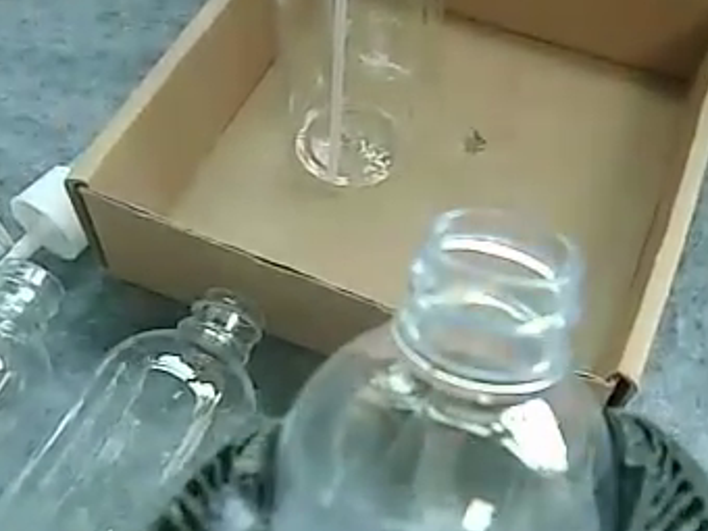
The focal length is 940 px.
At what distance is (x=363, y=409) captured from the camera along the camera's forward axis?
0.11 m

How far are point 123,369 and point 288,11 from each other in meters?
0.10

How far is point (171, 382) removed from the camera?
0.23m

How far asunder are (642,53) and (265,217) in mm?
144

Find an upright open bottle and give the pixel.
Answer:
(479, 307)

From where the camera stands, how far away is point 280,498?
0.11 meters

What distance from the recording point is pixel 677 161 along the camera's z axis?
275 mm

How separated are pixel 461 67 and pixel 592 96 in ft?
0.15

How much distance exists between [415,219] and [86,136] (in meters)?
0.11

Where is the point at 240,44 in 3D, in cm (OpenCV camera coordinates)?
(-3.6, -7.0, 30.6)

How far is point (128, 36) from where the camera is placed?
341mm

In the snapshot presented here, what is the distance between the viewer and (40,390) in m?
0.26

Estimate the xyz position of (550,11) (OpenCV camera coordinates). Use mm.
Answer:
(69, -89, 323)

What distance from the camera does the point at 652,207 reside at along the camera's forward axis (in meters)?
0.29

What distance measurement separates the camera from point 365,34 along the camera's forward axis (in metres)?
0.26

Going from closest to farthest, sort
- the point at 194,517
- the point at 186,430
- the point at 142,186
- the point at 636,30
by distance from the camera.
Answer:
the point at 194,517
the point at 186,430
the point at 142,186
the point at 636,30

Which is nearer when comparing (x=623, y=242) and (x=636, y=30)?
(x=623, y=242)

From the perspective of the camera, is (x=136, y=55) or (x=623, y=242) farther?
(x=136, y=55)
